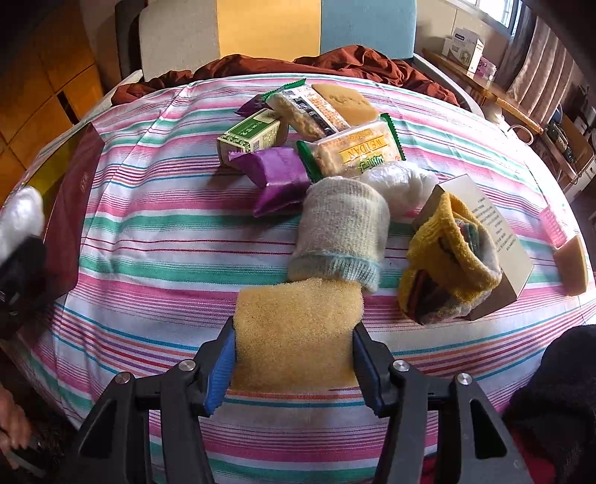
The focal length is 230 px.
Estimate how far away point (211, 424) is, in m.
0.105
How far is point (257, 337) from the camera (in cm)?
10.1
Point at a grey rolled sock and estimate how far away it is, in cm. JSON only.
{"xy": [339, 235], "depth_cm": 11.6}
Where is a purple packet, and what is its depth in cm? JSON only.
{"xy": [276, 179], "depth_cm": 14.8}
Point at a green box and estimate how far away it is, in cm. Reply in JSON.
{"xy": [253, 136], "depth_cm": 17.2}
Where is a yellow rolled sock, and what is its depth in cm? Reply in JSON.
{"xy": [451, 261], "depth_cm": 9.9}
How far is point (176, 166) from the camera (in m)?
0.197
